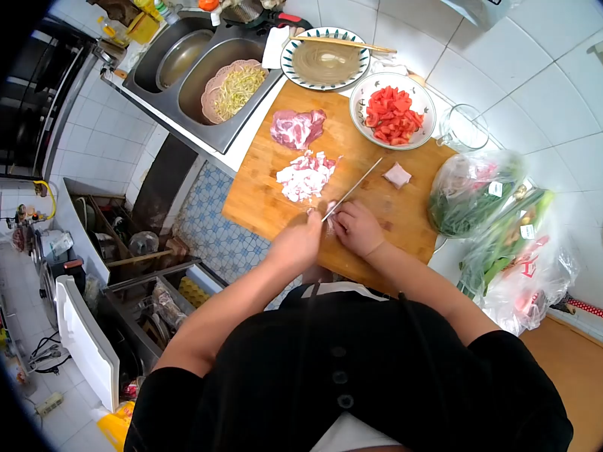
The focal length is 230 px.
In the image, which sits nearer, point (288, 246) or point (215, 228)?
point (288, 246)

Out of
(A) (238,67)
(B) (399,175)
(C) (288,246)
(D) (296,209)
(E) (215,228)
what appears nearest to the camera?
(C) (288,246)

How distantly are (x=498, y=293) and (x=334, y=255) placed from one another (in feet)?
1.290

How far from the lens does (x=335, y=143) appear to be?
18.55 inches

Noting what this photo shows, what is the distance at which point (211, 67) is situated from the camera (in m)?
0.584

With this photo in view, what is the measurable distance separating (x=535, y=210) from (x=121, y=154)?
209.4cm

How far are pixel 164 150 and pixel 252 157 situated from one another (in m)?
1.208

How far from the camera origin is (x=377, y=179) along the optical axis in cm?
46.5

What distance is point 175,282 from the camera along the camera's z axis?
1.437 m

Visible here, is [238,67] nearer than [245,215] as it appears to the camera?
No

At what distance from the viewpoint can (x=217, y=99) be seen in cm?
67.4

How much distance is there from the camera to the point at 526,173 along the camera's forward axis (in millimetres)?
377

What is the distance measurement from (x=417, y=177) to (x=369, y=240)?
0.184m

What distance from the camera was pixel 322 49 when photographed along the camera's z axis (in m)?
0.442

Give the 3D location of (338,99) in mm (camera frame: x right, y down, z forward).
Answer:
(78, -289, 471)

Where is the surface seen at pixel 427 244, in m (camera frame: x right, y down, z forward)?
(0.271, 0.040, 0.448)

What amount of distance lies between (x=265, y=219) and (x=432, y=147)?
402 millimetres

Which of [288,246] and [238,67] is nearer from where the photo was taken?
[288,246]

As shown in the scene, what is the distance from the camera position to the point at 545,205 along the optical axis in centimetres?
33.1

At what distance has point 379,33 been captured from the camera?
372mm

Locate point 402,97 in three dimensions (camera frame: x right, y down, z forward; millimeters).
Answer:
(209, -278, 410)

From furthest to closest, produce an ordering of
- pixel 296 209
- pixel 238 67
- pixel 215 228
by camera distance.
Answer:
pixel 215 228 > pixel 238 67 > pixel 296 209

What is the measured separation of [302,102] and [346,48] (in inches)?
7.15
